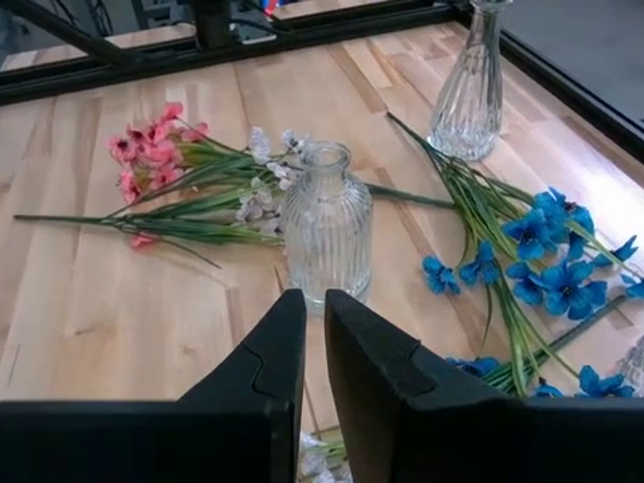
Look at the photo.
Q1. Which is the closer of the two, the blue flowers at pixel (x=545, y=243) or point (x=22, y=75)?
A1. blue flowers at pixel (x=545, y=243)

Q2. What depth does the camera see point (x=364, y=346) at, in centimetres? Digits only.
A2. 7.4

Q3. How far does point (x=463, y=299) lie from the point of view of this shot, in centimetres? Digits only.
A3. 31.9

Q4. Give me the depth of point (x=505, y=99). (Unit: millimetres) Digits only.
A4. 488

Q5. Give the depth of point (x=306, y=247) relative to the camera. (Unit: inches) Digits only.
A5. 10.7

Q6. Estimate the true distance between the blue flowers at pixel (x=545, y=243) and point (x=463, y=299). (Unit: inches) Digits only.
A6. 2.5

